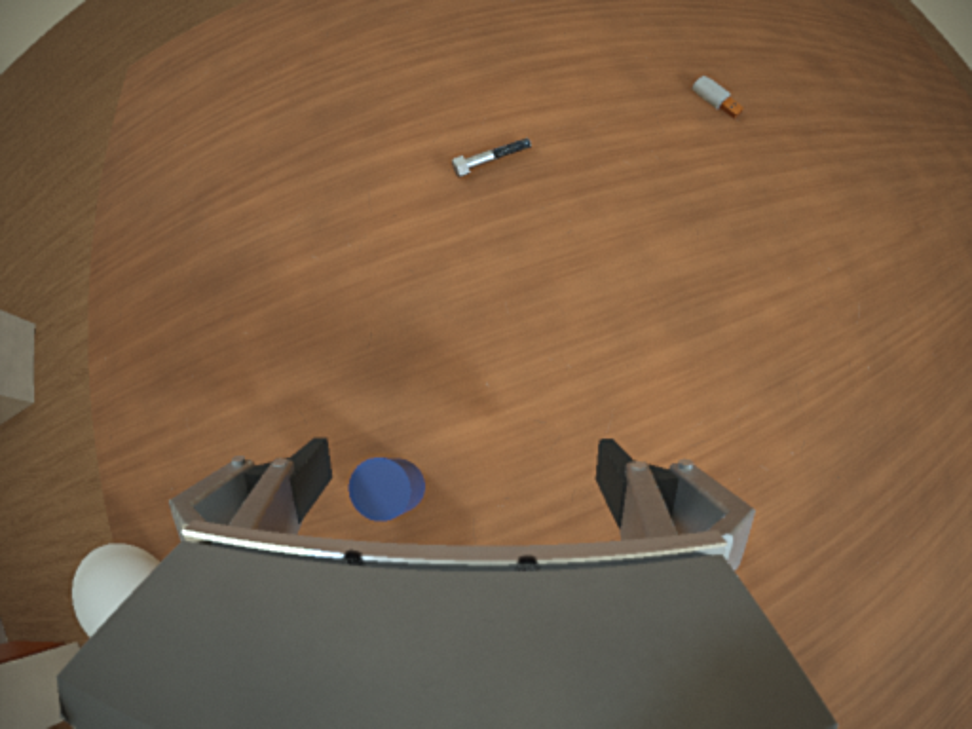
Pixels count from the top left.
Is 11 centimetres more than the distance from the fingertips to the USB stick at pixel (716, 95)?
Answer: no
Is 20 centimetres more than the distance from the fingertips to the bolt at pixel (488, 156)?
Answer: yes
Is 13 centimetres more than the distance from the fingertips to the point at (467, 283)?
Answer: yes
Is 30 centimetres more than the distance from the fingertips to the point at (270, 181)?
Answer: yes
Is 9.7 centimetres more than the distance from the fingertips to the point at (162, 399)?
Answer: no
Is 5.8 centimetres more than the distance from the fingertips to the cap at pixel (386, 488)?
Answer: yes
